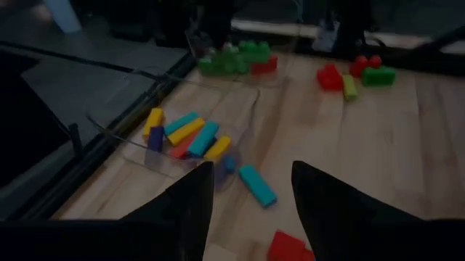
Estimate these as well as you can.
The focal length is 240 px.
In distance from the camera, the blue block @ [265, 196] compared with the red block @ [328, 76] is closer.
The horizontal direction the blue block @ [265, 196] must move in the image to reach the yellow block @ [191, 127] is left.
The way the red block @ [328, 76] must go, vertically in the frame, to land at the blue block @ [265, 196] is down.
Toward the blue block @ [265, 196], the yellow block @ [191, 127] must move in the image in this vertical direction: down.
